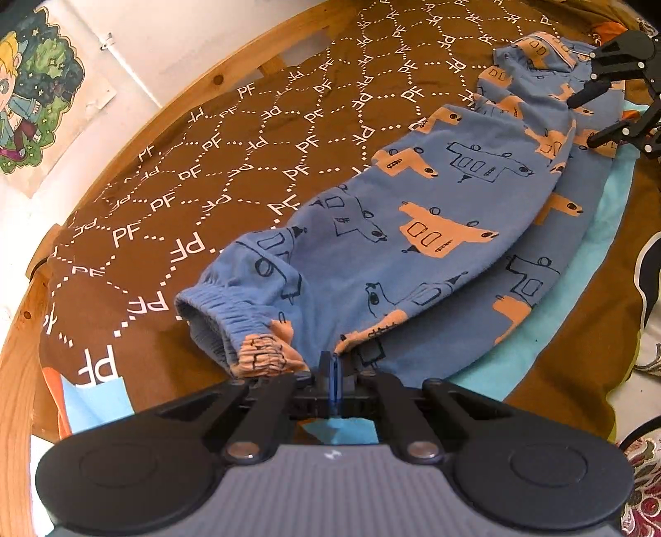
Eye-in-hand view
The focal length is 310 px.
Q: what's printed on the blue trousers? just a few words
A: orange and outlined dogs
Q: Of the spot at pixel (551, 306) and the spot at pixel (218, 221), which is a longer way from the camera?
A: the spot at pixel (218, 221)
Q: Tell me which of the spot at pixel (386, 298) and the spot at pixel (174, 96) is more distant from the lens.
A: the spot at pixel (174, 96)
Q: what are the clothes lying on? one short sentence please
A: they're lying on a bed with a wooden frame.
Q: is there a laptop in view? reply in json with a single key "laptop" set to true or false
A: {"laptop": false}
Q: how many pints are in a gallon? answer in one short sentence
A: there are 8 pints in a gallon.
Q: Is the brown bedspread at (231, 157) more remote from the camera than the spot at (555, 303)?
A: yes
Q: What's the distance to the spot at pixel (275, 166) from the camera position? No need to be exact.
A: 34 centimeters
